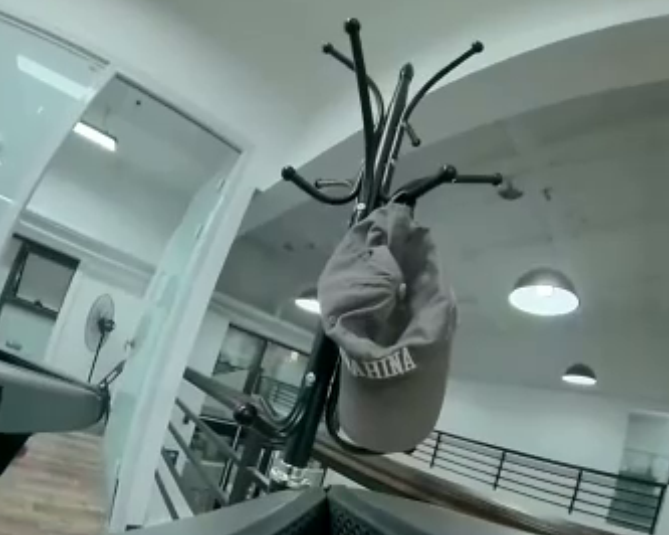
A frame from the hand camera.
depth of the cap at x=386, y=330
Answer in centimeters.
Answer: 27.5
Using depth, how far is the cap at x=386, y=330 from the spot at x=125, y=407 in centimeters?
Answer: 202.2
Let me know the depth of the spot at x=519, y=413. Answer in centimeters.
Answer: 473.8
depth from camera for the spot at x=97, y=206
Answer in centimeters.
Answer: 340.8
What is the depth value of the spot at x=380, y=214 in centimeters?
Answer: 33.5
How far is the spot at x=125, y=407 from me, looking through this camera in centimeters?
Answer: 153.9
